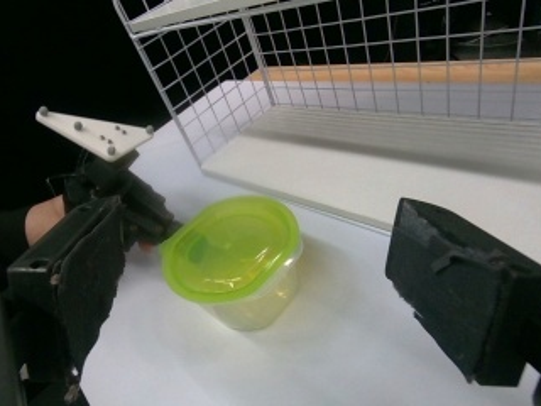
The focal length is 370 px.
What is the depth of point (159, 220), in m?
0.328
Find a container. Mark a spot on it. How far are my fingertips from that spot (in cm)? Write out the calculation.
Where the fingertips would meet: pixel (248, 224), depth ~ 11.2 cm
Container: pixel (234, 246), depth ~ 28.5 cm
Ahead = object depth - fingertip depth = 28.5 - 11.2 = 17.3 cm
Right of the fingertips ~ 0.3 cm
Down from the fingertips ~ 2.7 cm
Total distance = sqrt(ahead**2 + right**2 + down**2) = sqrt(17.3**2 + 0.3**2 + 2.7**2) = 17.5 cm
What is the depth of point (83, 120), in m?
0.294
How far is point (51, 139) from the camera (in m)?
1.195
